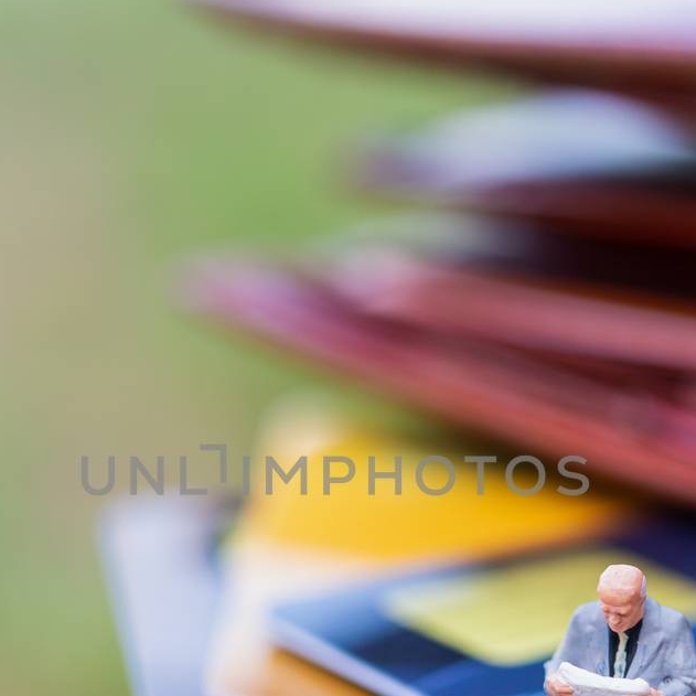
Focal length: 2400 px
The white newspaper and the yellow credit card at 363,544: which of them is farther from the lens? The yellow credit card.
